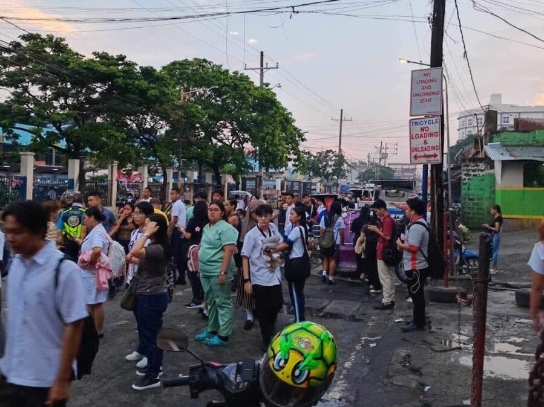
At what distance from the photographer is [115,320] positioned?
7.17 meters

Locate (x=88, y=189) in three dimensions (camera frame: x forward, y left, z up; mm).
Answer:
(21785, 7793, 614)

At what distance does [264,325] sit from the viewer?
5.97 metres

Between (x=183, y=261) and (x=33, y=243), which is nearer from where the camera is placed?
(x=33, y=243)

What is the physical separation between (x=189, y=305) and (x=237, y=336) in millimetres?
1625

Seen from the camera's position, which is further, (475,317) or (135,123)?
(135,123)

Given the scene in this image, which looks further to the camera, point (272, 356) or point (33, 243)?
point (33, 243)

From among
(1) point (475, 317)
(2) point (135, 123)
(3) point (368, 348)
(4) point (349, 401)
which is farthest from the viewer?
(2) point (135, 123)

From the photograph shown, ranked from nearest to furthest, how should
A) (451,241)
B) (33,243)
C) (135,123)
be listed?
(33,243) < (451,241) < (135,123)

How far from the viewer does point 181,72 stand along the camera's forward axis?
30669mm

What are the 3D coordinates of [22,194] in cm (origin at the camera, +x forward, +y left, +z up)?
(1810, 883, 32)

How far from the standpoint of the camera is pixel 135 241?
5.57 metres

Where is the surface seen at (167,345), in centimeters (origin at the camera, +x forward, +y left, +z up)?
(258, 52, -70)

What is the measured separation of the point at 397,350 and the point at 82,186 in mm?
17936

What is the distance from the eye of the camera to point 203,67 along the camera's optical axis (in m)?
31.0

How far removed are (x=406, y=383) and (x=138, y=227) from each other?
315cm

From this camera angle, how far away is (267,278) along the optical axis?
5.91 m

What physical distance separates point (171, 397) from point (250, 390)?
8.65 feet

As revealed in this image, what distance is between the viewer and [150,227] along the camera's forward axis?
481cm

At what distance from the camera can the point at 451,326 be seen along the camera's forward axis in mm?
6857

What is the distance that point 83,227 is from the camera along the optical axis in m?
7.36

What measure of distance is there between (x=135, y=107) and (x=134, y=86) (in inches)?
45.5

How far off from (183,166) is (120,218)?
2633 centimetres
